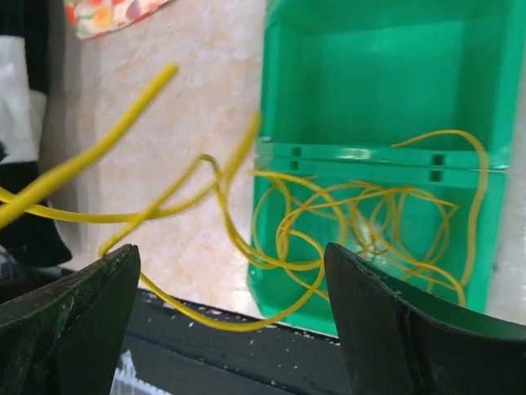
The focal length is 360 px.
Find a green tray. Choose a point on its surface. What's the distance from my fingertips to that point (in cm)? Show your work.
Where the fingertips would meet: pixel (231, 249), depth ≈ 14.9 cm
Green tray: pixel (387, 70), depth ≈ 28.8 cm
Forward = object depth - fingertip depth = 28.8 - 14.9 = 13.9 cm
Right of the fingertips ≈ 12.3 cm
Down from the fingertips ≈ -12.6 cm
Distance = √(forward² + right² + down²) = √(13.9² + 12.3² + (-12.6)²) = 22.4 cm
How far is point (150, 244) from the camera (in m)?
0.431
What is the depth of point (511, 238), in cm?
25.7
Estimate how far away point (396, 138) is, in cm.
28.9
